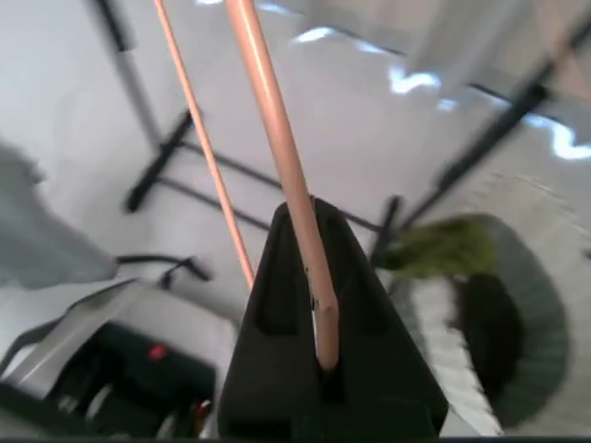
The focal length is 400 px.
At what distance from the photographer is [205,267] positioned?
1.14m

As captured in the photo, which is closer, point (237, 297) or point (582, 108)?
point (237, 297)

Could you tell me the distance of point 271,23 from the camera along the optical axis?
148.6 centimetres

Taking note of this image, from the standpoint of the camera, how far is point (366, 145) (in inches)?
52.87

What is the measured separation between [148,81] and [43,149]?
1.335 ft

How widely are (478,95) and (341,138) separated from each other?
0.54m

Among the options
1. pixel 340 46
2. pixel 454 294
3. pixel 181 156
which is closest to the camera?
pixel 454 294

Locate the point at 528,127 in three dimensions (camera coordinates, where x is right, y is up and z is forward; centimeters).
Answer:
(80.5, 32.6, 142.6)

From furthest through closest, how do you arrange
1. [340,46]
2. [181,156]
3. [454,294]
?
1. [340,46]
2. [181,156]
3. [454,294]

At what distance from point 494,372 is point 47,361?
101.4 centimetres

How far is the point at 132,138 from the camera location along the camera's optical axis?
126.5 cm

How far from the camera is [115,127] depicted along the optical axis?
127.2cm

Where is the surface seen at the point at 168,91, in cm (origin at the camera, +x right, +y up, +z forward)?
(-43.6, 44.4, 134.3)

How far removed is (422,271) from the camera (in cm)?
70.5

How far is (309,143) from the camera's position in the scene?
1.33 meters

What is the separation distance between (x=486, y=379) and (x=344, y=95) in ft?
3.18

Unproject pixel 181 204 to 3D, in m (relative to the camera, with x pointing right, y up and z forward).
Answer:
(-0.347, 0.050, 1.198)

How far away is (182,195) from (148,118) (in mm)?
243

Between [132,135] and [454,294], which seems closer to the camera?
[454,294]

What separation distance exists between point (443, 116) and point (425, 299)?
0.86 m

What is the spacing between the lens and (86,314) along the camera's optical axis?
81.2 cm

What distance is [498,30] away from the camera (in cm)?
114.5

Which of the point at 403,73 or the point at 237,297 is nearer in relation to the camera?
the point at 237,297
